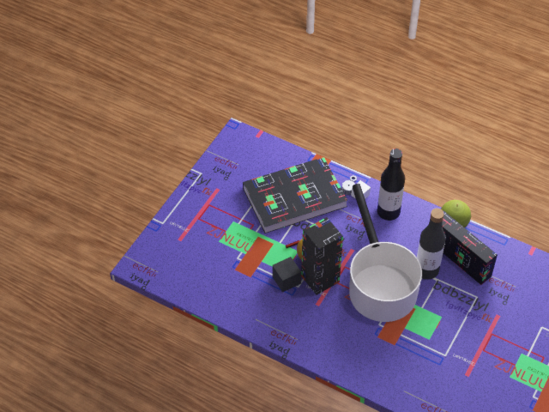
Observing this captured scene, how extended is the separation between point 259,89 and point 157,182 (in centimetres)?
54.5

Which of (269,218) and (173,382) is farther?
(173,382)

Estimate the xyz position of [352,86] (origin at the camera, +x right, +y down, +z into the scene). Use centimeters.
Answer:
(28.2, -43.1, 420.5)

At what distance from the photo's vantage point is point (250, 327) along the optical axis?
109.73 inches

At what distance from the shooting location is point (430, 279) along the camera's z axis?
113.03 inches

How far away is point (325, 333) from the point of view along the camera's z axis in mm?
2777

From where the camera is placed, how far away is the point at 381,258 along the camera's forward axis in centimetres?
287.1

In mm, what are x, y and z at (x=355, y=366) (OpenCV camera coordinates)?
(189, 373, 2724)

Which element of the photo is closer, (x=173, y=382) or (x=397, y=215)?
(x=397, y=215)

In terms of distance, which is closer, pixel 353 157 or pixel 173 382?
pixel 173 382

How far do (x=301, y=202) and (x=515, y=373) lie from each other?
68.6cm

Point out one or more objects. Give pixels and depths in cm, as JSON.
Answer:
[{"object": "pot", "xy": [383, 274], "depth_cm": 287.5}, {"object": "box", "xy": [322, 256], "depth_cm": 272.0}]

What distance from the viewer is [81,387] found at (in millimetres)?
3466

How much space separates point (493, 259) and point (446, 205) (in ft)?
0.666

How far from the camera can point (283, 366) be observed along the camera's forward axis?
138.14 inches

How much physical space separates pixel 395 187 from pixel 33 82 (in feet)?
5.979

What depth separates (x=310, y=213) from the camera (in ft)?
9.736

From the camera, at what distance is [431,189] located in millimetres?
3920
